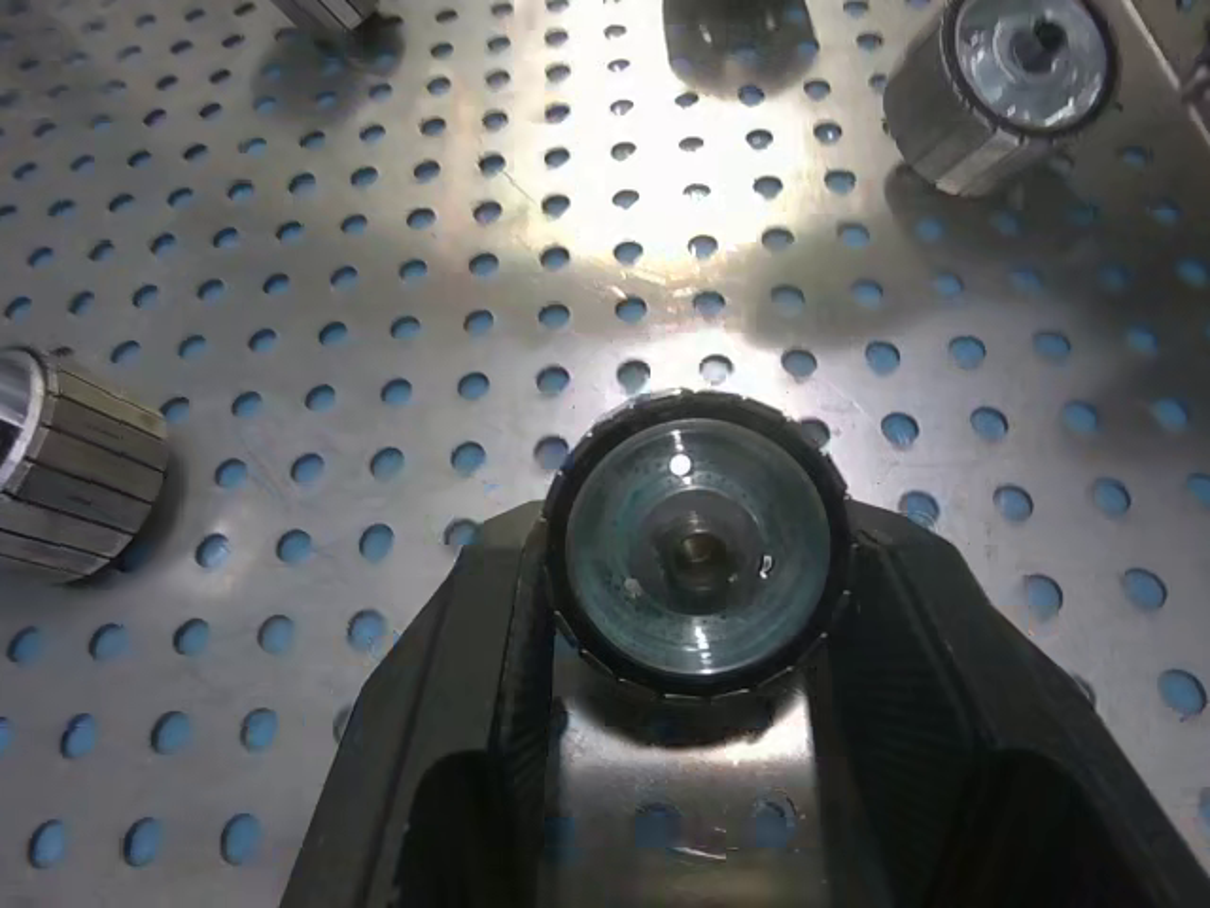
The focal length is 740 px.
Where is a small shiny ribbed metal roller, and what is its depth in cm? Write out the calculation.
Position in the image: (82, 449)
Endpoints: (84, 377), (84, 576)
Span in pixels = 576 − 377 = 199 px
Actual span ≈ 3.2 cm
Depth = focal length × actual span ÷ span in pixels = 740 × 3.2 ÷ 199 = 11.9 cm
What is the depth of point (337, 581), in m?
0.12
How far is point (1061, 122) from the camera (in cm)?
12.0
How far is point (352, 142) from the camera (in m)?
0.17
